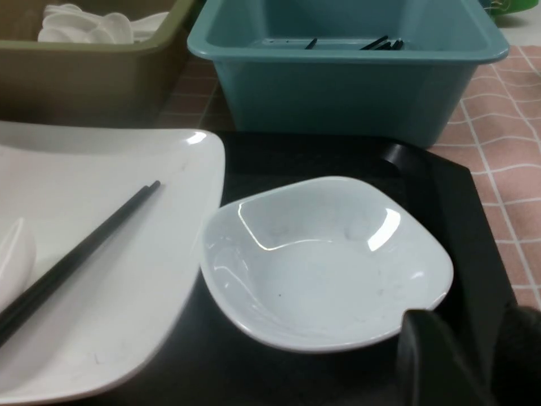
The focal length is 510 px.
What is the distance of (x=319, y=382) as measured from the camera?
0.830ft

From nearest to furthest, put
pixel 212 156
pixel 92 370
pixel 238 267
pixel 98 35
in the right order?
pixel 92 370
pixel 238 267
pixel 212 156
pixel 98 35

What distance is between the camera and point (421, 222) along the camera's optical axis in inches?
12.74

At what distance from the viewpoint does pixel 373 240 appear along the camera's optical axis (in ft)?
1.050

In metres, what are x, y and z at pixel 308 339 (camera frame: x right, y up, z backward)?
(0.019, -0.068, -0.255)

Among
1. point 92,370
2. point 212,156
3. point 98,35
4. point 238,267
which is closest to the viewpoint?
point 92,370

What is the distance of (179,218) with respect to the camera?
34.8 cm

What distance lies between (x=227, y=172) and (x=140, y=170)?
67 mm

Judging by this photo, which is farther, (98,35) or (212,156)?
(98,35)

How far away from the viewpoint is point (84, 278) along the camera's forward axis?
1.023 ft

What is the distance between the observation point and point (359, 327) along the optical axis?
0.267m

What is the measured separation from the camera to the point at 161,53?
1.364ft

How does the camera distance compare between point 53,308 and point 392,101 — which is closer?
point 53,308

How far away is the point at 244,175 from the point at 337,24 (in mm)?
282

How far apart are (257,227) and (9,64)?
0.235 metres

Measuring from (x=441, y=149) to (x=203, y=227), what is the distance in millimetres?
207

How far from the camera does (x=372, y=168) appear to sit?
38.5 cm

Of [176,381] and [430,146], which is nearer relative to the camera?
[176,381]

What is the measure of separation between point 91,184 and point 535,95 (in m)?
0.390

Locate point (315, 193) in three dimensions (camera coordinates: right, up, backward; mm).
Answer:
(29, 6, -332)

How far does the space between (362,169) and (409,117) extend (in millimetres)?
52

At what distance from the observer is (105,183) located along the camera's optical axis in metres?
0.386

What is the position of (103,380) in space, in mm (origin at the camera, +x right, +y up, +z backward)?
(-77, -83, -240)
